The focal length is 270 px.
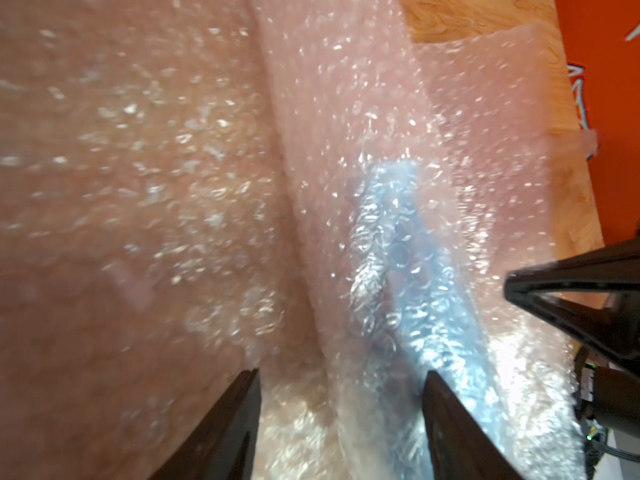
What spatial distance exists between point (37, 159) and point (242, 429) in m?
0.105

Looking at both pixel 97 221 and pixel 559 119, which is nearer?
pixel 97 221

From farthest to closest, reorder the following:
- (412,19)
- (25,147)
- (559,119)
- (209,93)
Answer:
1. (559,119)
2. (412,19)
3. (209,93)
4. (25,147)

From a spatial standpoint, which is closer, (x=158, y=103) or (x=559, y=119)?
(x=158, y=103)

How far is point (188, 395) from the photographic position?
0.360ft

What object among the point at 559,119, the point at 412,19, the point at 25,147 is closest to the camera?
the point at 25,147

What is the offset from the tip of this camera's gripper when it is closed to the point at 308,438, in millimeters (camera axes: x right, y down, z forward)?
(-13, 41, 35)

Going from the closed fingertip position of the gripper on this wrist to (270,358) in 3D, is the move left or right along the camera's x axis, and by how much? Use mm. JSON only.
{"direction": "left", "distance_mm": 30}

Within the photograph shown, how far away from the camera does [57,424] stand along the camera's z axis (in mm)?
92

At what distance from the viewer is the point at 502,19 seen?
29.1 centimetres

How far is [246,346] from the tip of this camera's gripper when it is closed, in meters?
0.047

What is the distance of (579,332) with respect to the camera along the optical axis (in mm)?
159

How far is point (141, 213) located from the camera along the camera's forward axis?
107 millimetres

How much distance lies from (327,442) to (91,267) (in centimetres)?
12.4

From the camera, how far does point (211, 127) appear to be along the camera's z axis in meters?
0.122

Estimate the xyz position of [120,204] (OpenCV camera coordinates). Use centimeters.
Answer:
(-7.2, -1.2, 10.4)

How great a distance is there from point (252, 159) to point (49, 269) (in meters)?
0.079

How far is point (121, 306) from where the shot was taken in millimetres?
102

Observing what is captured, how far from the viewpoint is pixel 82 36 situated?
4.03 inches

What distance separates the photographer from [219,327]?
11.7cm

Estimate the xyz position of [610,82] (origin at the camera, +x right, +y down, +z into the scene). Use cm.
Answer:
(51.6, -26.3, 42.5)

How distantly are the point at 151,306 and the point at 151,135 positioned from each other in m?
0.062

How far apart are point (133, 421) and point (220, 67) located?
0.137 metres

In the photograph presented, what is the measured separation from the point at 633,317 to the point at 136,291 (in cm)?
25.3

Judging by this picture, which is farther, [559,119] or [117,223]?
[559,119]

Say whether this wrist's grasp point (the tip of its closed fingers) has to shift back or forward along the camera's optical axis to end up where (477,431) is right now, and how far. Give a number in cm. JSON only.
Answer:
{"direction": "back", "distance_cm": 3.0}

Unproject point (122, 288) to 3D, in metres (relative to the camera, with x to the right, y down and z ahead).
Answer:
(-0.070, 0.016, 0.102)
